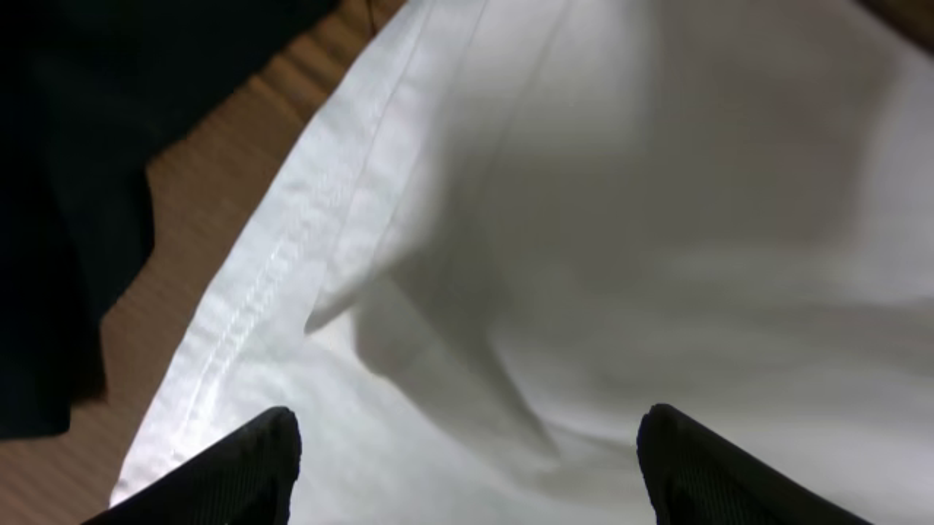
[request] How far off are the gripper fingertips from the black garment at <121, 67> in millimeters? A rough figure will do. Format: JSON
[reply] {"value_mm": 139}
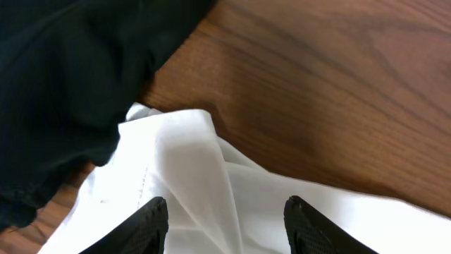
[request] How far off are the gripper fingertips from the black garment at <85, 48> in millimeters? A rough figure will do. Format: JSON
[reply] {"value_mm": 111}
